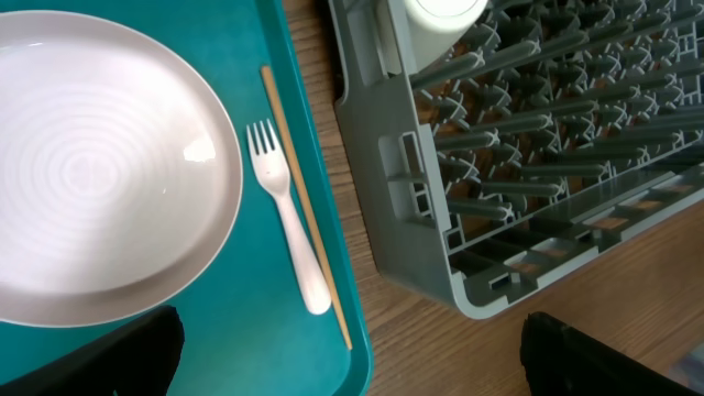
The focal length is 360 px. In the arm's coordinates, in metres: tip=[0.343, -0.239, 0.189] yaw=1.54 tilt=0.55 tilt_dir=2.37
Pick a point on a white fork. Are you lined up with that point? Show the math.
White fork: at (270, 164)
Going straight down, the gripper lands at: (254, 228)
Error right in the image ≈ 0.010 m
Error up in the image ≈ 0.049 m
Image right, in the arm's axes = (cos(yaw), sin(yaw)) = (cos(1.54), sin(1.54)) = (0.031, 1.000)
Image up, in the arm's axes = (-sin(yaw), cos(yaw)) = (-1.000, 0.031)
Move = error right · image right + error up · image up = 0.010 · (0.031, 1.000) + 0.049 · (-1.000, 0.031) = (-0.049, 0.012) m
New position = tip + move = (0.343, -0.239) + (-0.049, 0.012) = (0.294, -0.227) m
Length of the move = √((-0.049)² + 0.012²) = 0.050 m
Lined up (within 0.02 m)? 0.050 ≥ 0.02, so no
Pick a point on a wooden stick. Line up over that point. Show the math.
Wooden stick: at (267, 75)
Going straight down, the gripper lands at: (254, 228)
Error right in the image ≈ 0.009 m
Error up in the image ≈ 0.114 m
Image right, in the arm's axes = (cos(yaw), sin(yaw)) = (cos(1.54), sin(1.54)) = (0.031, 1.000)
Image up, in the arm's axes = (-sin(yaw), cos(yaw)) = (-1.000, 0.031)
Move = error right · image right + error up · image up = 0.009 · (0.031, 1.000) + 0.114 · (-1.000, 0.031) = (-0.114, 0.013) m
New position = tip + move = (0.343, -0.239) + (-0.114, 0.013) = (0.229, -0.226) m
Length of the move = √((-0.114)² + 0.013²) = 0.115 m
Lined up to begin with (within 0.02 m)? 0.115 ≥ 0.02, so no
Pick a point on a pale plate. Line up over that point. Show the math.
Pale plate: at (121, 161)
Going straight down, the gripper lands at: (254, 228)
Error right in the image ≈ -0.085 m
Error up in the image ≈ 0.048 m
Image right, in the arm's axes = (cos(yaw), sin(yaw)) = (cos(1.54), sin(1.54)) = (0.031, 1.000)
Image up, in the arm's axes = (-sin(yaw), cos(yaw)) = (-1.000, 0.031)
Move = error right · image right + error up · image up = -0.085 · (0.031, 1.000) + 0.048 · (-1.000, 0.031) = (-0.051, -0.084) m
New position = tip + move = (0.343, -0.239) + (-0.051, -0.084) = (0.292, -0.323) m
Length of the move = √((-0.051)² + (-0.084)²) = 0.098 m
Lined up to begin with (within 0.02 m)? 0.098 ≥ 0.02, so no
